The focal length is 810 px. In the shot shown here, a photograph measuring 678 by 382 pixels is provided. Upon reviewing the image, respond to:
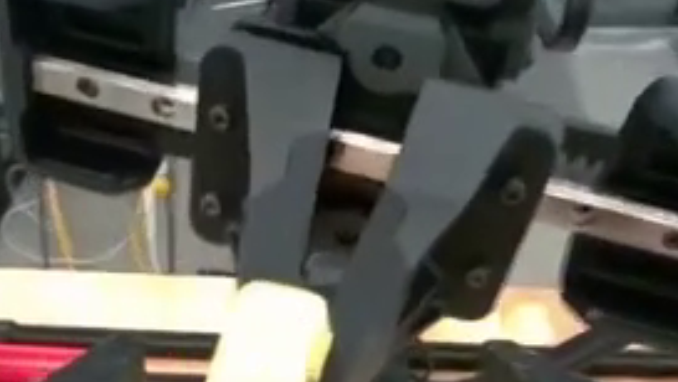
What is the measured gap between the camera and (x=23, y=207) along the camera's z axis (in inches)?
94.59

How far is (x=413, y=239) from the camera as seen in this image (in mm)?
154

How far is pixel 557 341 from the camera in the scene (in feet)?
2.615

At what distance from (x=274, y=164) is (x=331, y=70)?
30 millimetres

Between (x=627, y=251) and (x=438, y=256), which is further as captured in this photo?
(x=627, y=251)

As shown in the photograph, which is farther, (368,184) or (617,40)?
(617,40)

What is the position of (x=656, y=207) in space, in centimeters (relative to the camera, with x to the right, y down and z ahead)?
(6.9, 0.4, 18.7)

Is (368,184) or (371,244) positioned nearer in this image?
(371,244)

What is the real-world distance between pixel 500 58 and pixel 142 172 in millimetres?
95

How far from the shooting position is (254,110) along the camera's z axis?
169mm

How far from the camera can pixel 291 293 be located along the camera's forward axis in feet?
0.426

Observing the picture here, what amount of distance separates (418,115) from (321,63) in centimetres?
2.6

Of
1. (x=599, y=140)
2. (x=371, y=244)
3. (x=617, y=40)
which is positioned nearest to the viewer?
(x=371, y=244)

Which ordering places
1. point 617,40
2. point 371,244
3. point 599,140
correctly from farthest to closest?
point 617,40 → point 599,140 → point 371,244

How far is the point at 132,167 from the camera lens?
0.213 metres

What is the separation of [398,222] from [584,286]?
0.226 ft

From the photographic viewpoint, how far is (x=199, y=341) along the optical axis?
30.13 inches

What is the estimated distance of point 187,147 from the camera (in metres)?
0.211

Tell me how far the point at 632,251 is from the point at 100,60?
5.35 inches

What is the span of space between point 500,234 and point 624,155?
0.105ft

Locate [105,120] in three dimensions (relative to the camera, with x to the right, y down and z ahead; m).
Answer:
(-0.063, -0.019, 0.210)

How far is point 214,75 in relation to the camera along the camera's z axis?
0.183 metres

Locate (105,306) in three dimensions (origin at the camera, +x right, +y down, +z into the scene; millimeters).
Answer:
(-245, 120, 811)
